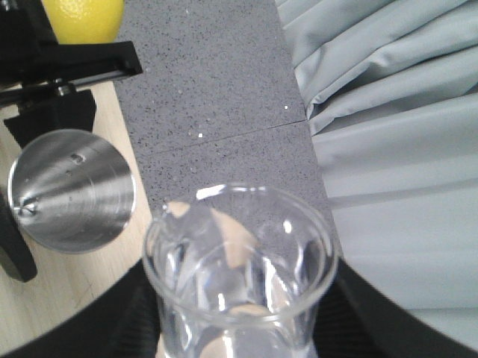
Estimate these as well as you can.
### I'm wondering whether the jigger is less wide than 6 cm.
yes

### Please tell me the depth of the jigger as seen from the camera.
14.5 cm

